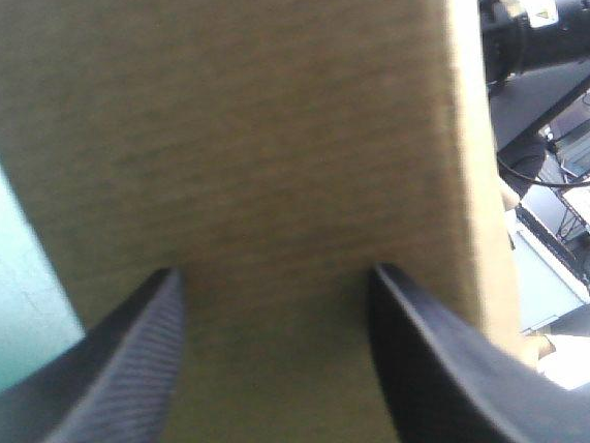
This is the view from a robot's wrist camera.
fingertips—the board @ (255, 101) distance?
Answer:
4.8 centimeters
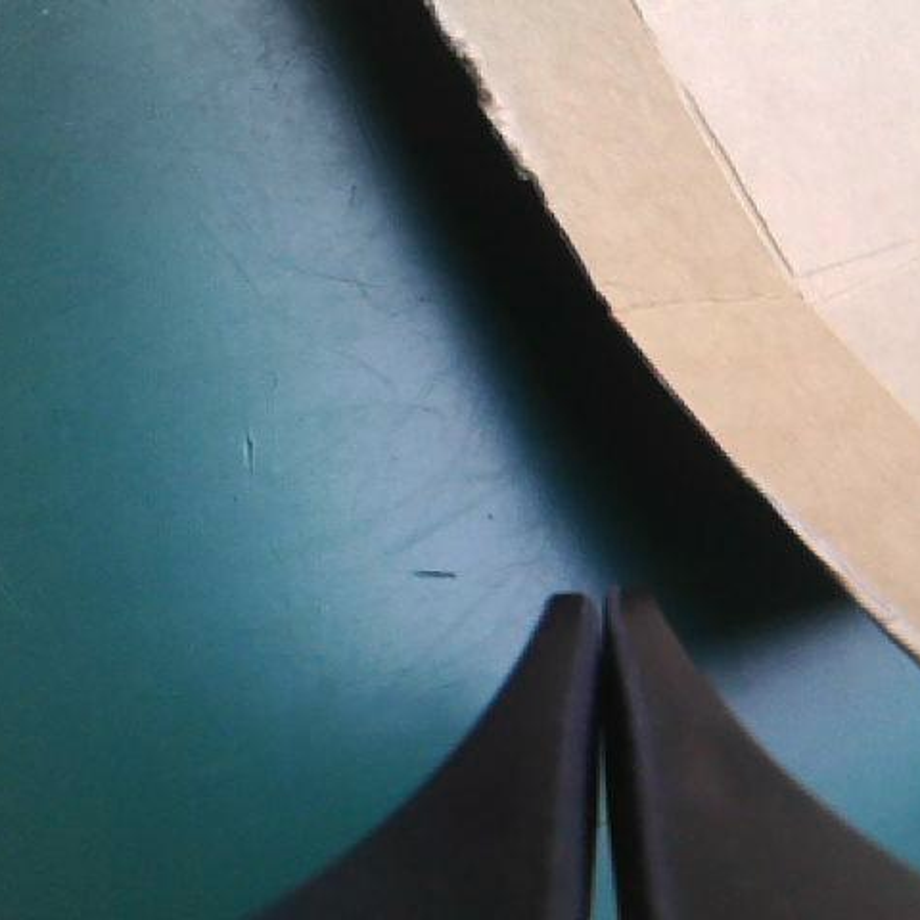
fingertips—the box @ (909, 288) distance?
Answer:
18.5 centimeters
